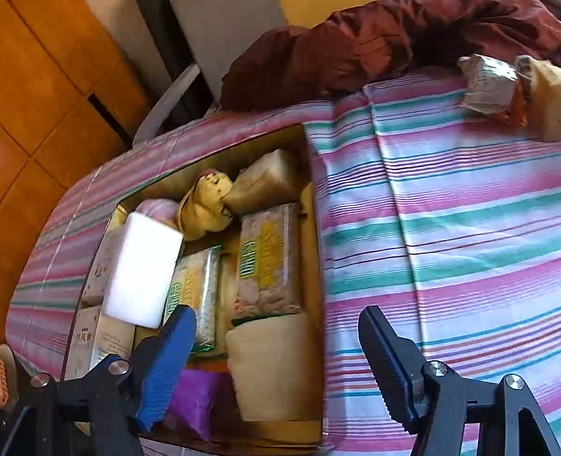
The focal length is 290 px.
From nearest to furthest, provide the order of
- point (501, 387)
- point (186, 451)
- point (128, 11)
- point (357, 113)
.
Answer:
1. point (501, 387)
2. point (186, 451)
3. point (357, 113)
4. point (128, 11)

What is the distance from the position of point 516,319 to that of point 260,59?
0.426 meters

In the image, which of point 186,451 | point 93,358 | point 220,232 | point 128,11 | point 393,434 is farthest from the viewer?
point 128,11

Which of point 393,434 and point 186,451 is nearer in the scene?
point 393,434

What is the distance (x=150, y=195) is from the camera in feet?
1.139

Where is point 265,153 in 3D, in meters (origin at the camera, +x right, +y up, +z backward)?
(-0.016, 0.078, -0.300)

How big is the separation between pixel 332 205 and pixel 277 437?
20.0 cm

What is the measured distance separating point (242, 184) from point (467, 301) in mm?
217

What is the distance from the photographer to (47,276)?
1.565 feet

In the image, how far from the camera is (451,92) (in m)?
0.296

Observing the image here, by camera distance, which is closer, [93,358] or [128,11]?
[93,358]

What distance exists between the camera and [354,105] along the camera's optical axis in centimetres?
34.7

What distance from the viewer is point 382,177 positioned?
26.0cm

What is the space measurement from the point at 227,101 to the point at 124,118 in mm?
994

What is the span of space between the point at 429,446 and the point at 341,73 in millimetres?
387

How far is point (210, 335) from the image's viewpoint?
0.709 feet

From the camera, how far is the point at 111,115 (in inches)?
42.88

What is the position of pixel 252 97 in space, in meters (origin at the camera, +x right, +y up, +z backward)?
(-0.041, 0.196, -0.405)

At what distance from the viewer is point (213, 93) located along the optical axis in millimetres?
1009

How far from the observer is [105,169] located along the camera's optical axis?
0.641m

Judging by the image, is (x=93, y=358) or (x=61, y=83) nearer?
(x=93, y=358)

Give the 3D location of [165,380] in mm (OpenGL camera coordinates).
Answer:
(-36, -48, -78)

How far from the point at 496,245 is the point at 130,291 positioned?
0.995 feet
